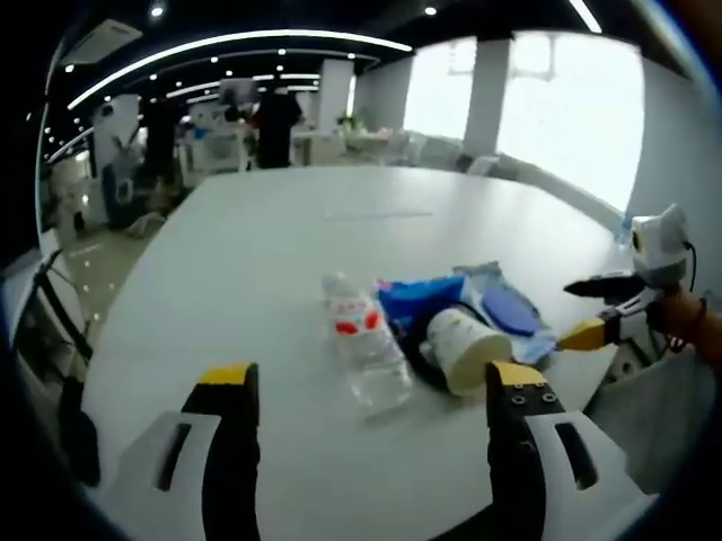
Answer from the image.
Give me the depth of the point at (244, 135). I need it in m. It's 1.863 m away.
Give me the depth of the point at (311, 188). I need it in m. It's 0.734 m away.
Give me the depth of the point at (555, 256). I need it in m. It's 0.530 m away.
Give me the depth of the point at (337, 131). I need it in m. It's 3.012 m away.
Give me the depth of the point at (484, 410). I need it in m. It's 0.196 m away.
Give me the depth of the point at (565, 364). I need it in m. It's 0.237 m away.
